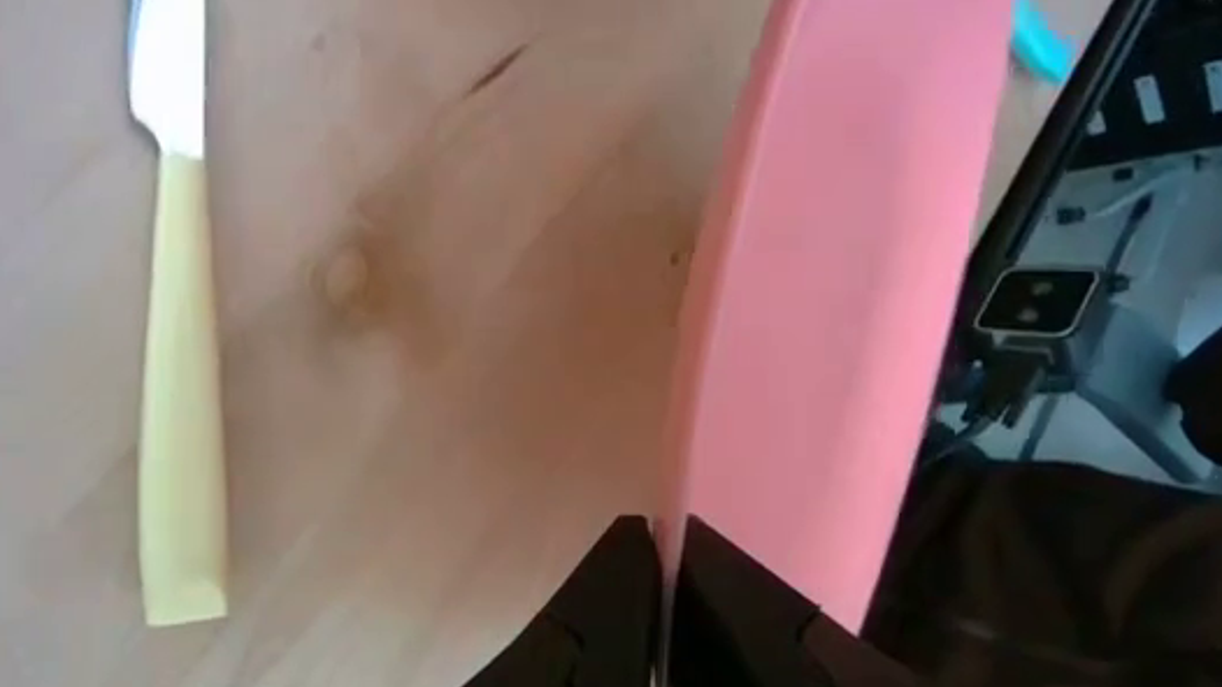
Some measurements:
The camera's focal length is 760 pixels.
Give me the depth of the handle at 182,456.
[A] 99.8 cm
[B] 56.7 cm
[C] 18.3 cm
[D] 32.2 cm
[C]
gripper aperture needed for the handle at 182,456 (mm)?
18 mm
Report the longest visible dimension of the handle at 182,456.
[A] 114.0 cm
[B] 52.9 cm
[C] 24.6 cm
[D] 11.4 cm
[D]
